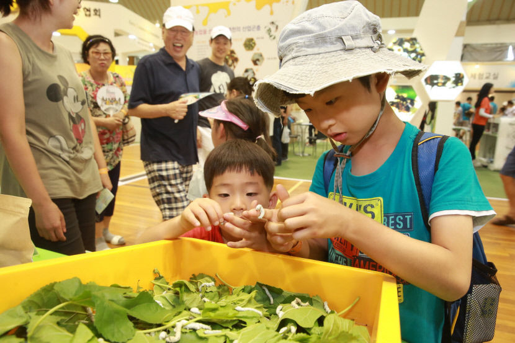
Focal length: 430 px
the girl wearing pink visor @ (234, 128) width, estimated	306 mm
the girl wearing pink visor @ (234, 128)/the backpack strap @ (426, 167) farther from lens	The girl wearing pink visor
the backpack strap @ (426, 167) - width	56 mm
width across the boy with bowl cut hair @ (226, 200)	262 mm
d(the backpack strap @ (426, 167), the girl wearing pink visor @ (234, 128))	808 mm
